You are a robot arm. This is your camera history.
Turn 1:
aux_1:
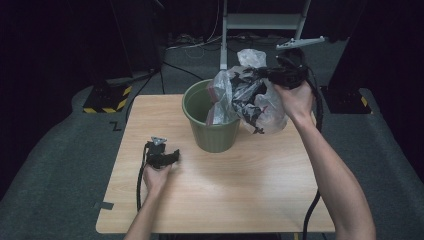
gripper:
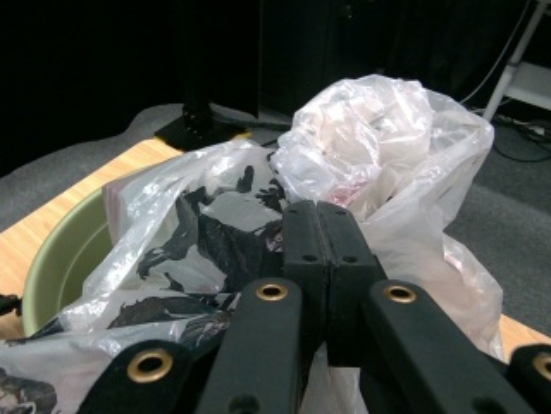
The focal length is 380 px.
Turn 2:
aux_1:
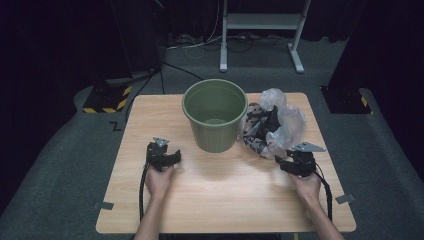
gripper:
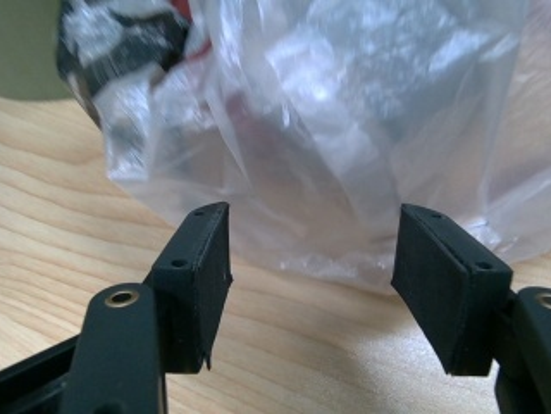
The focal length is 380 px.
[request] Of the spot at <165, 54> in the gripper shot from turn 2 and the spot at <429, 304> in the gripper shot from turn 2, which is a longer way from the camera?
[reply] the spot at <165, 54> in the gripper shot from turn 2
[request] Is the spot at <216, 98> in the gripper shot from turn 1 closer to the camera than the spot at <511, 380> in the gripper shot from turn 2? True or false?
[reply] false
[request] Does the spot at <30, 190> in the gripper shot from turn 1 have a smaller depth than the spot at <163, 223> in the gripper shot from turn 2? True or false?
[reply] false
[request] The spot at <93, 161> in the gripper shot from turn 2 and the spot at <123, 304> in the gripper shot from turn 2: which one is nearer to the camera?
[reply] the spot at <123, 304> in the gripper shot from turn 2
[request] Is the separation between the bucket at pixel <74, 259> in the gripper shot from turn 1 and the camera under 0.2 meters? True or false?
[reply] false
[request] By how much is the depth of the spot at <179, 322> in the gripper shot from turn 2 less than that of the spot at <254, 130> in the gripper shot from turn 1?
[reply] 1.67 meters
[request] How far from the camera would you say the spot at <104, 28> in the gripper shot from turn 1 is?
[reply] 1.29 meters
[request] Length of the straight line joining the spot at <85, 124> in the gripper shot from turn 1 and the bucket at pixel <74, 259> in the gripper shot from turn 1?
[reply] 1.28 meters
